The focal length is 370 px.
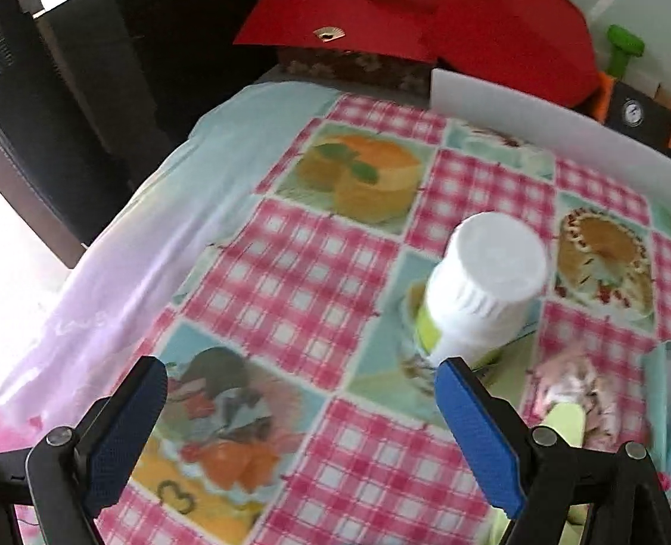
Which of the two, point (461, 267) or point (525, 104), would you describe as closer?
point (461, 267)

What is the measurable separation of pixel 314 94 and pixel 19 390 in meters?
0.439

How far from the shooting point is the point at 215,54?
0.515m

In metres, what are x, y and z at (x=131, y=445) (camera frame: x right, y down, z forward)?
(-0.052, 0.046, 0.078)

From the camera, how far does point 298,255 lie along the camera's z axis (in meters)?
0.279

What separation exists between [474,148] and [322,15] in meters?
0.310

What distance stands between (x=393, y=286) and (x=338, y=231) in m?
0.063

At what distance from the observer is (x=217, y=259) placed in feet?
0.899

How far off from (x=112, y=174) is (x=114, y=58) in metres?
0.212

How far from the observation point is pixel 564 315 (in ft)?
0.796

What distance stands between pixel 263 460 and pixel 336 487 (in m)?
0.048

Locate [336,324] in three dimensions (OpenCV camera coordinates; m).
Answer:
(0.001, 0.035, 0.250)

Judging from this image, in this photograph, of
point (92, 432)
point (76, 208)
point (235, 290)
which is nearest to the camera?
point (92, 432)

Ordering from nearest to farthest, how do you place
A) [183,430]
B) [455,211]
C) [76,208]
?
[183,430] → [455,211] → [76,208]

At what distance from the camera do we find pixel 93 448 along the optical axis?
61 mm

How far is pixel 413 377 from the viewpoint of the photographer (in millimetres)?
230

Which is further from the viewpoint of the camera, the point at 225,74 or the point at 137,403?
the point at 225,74

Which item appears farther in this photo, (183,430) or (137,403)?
(183,430)

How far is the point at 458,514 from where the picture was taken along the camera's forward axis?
0.178 metres

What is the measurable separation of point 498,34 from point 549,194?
188 mm

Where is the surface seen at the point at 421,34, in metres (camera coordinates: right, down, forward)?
(0.110, -0.282, 0.362)

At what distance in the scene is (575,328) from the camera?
236mm

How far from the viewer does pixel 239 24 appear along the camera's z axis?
1.690ft
